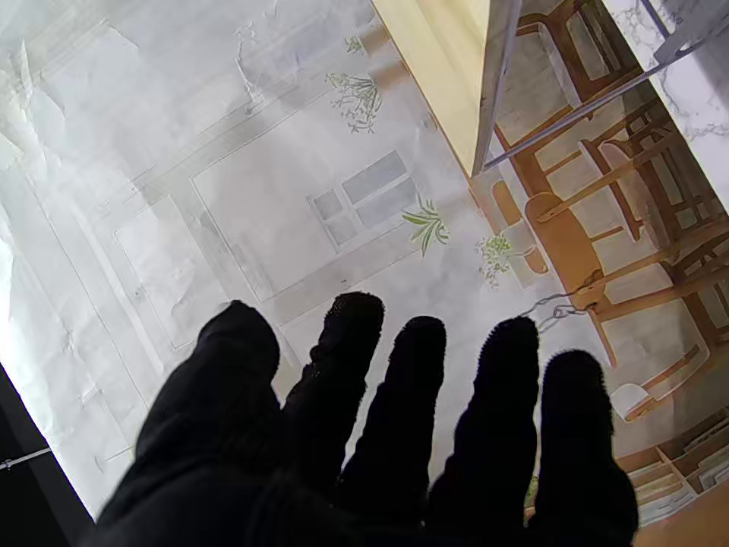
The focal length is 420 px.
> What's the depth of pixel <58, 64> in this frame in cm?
approx. 69.6 cm
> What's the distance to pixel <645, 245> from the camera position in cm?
approx. 57.8 cm
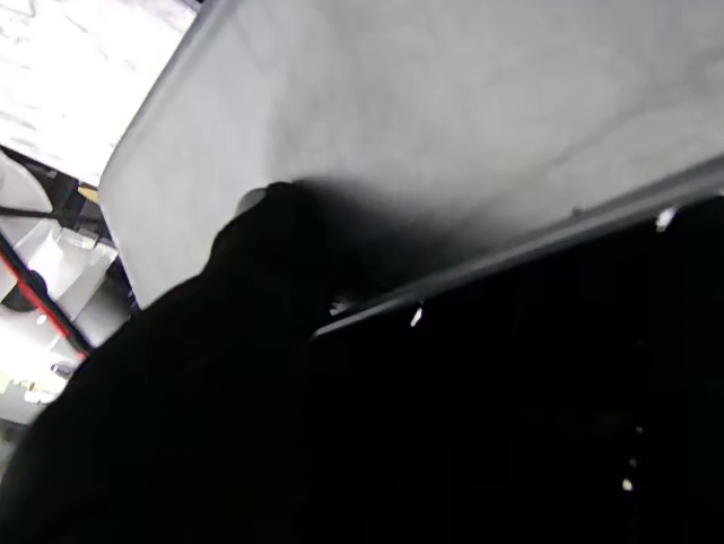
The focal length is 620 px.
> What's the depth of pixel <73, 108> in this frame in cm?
approx. 62.2 cm
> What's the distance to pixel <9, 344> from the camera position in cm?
approx. 31.3 cm
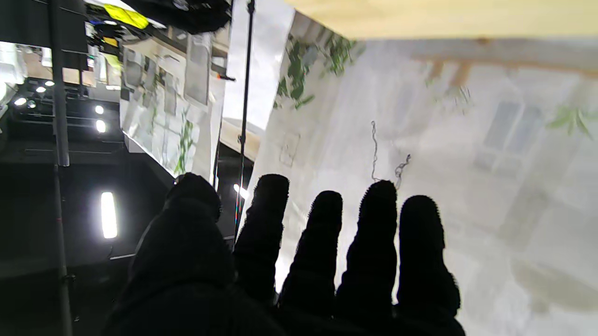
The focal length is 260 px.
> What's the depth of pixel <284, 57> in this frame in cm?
approx. 104.6 cm
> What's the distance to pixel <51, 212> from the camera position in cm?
approx. 363.2 cm
